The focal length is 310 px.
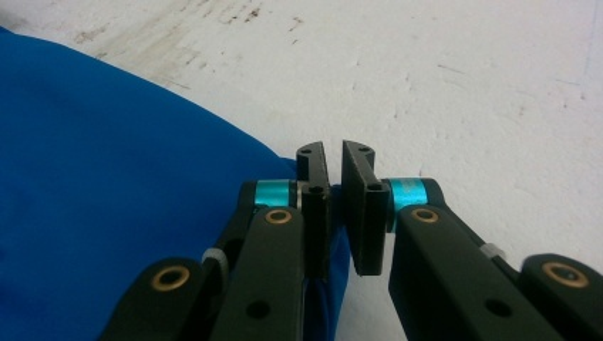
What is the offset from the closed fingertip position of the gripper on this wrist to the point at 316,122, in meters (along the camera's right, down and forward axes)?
(-0.001, -0.030, 0.039)

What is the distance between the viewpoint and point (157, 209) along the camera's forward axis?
136 mm

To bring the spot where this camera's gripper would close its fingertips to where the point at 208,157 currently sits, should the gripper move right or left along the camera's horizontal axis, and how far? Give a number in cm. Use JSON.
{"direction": "left", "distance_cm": 5.2}

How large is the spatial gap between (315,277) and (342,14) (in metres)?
0.17

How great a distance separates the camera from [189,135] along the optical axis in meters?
0.15

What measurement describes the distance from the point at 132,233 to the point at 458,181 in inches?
5.41

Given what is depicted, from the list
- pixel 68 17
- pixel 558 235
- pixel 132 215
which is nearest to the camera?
pixel 558 235

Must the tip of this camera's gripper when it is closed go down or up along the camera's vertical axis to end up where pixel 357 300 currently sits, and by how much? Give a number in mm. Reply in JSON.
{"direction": "down", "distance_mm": 36}

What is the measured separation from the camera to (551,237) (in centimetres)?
11.1

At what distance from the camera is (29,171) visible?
15.7 cm

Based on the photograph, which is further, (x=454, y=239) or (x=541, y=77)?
(x=541, y=77)

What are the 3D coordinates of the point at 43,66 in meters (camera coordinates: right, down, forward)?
(-0.161, -0.065, 0.192)

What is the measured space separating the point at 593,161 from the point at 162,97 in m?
0.20

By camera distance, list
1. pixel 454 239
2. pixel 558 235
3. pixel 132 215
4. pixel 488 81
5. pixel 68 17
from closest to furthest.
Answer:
1. pixel 454 239
2. pixel 558 235
3. pixel 132 215
4. pixel 488 81
5. pixel 68 17

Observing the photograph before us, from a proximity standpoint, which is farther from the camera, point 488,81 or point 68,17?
point 68,17

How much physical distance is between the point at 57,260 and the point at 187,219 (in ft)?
0.17

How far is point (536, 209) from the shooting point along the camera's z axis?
118mm

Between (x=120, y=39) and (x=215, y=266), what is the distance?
212mm

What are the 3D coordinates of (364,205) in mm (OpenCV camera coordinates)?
(17, 9, 82)

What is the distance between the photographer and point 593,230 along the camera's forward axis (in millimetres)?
111

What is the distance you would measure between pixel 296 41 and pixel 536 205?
0.15m

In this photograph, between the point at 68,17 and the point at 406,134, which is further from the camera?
the point at 68,17

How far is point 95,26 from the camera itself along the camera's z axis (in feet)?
0.72

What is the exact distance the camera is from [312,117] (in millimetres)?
153

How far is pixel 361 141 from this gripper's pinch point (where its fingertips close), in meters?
0.04

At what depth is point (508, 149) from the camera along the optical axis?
0.13 meters

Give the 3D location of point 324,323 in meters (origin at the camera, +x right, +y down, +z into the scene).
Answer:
(0.007, 0.043, 0.086)
